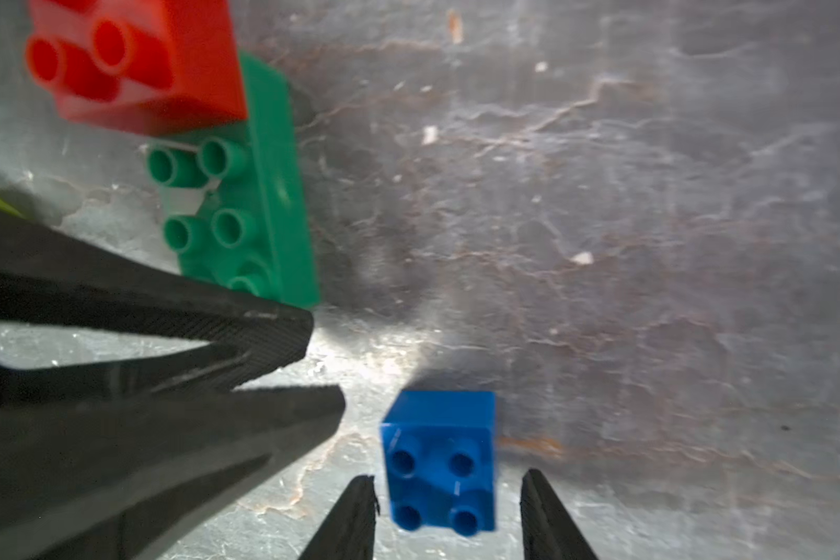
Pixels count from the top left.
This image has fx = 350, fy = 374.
Tell me the width of the blue brick at pixel column 438, row 460 in the real world. Round it.
~0.03 m
Looking at this photo, what's the depth of the dark green bar at pixel column 271, row 190? Round it.
~0.09 m
Find which of the blue brick at pixel column 438, row 460 and the red brick at pixel column 140, row 66 lies farther from the camera.
the blue brick
How far into the scene is the desk at pixel column 657, row 217, counting from the camera? Round it.
~0.09 m
